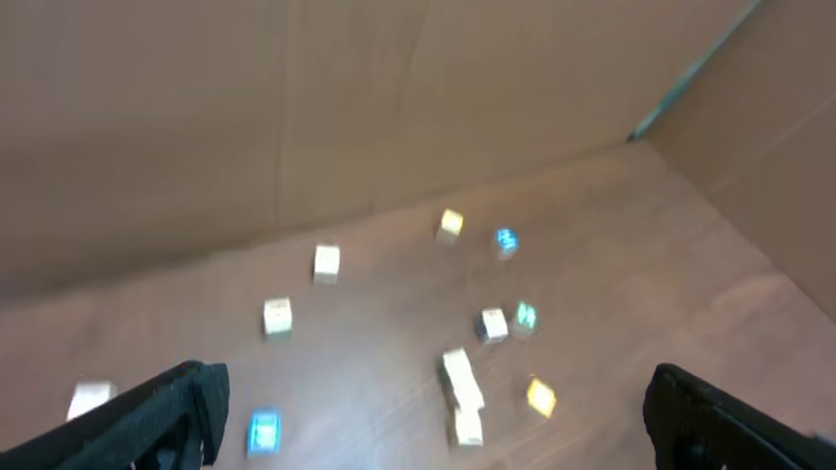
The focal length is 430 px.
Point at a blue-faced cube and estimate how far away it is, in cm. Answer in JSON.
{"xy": [265, 422], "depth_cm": 43.5}
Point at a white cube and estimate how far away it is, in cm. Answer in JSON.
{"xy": [327, 259], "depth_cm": 56.6}
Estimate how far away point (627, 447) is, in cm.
55.2
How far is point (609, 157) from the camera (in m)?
0.934
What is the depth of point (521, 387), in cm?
56.4
